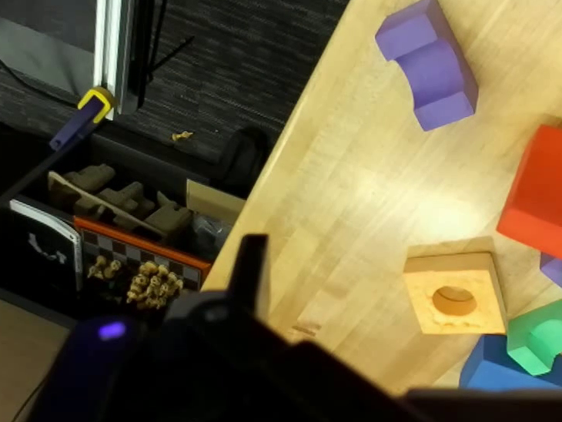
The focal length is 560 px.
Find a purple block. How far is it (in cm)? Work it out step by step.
Pixel: (416, 39)
Endpoints: (401, 10), (456, 120)
Apparent size = sqrt((456 - 401)^2 + (120 - 10)^2) = 123 px
Physical size ≈ 8.0 cm
Depth = focal length * physical size / apparent size = 560 * 8.0 / 123 = 36.4 cm
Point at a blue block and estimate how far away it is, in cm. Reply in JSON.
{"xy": [491, 370], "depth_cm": 52.4}
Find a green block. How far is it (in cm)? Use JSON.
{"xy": [549, 329], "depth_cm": 49.3}
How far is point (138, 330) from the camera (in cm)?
10.7
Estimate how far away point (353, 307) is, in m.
0.579
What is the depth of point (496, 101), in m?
0.403
